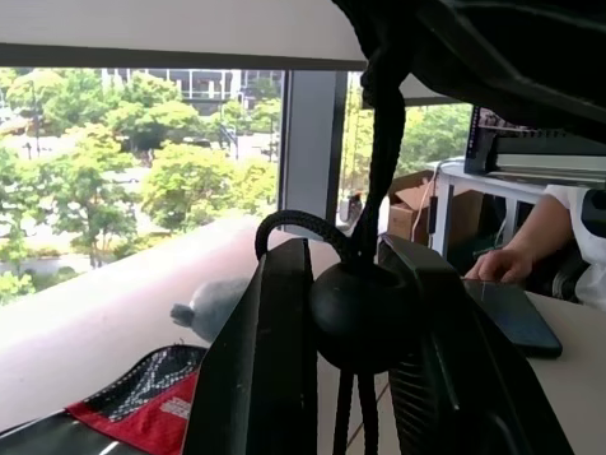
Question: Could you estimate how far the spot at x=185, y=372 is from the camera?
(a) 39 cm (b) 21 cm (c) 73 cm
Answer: (a) 39 cm

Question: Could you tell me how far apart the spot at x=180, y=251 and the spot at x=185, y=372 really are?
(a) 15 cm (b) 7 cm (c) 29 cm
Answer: (c) 29 cm

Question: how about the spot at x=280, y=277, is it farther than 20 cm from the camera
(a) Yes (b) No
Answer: (b) No

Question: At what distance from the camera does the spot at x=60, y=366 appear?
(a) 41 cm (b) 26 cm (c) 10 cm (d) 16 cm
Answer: (a) 41 cm

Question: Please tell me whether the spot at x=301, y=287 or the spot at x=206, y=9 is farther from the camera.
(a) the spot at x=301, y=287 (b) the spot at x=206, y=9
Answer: (b) the spot at x=206, y=9

